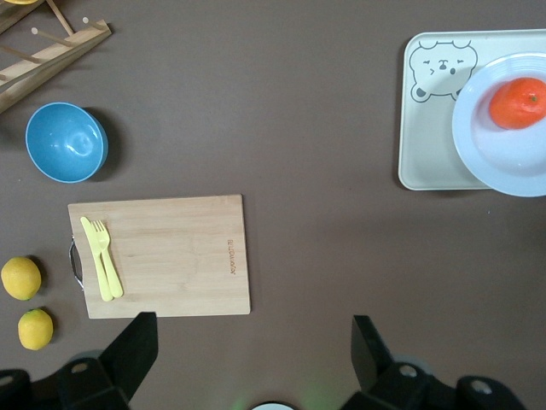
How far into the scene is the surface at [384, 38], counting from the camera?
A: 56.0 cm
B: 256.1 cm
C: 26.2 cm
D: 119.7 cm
A
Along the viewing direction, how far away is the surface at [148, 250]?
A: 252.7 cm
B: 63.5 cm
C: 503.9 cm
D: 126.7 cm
B
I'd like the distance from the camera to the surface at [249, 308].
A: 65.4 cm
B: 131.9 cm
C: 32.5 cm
A
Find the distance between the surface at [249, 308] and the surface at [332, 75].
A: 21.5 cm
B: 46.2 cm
B
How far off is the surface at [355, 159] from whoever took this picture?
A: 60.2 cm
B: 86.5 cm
A
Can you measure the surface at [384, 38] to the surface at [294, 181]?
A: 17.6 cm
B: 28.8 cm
B
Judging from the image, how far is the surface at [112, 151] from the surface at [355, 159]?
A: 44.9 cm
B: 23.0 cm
A
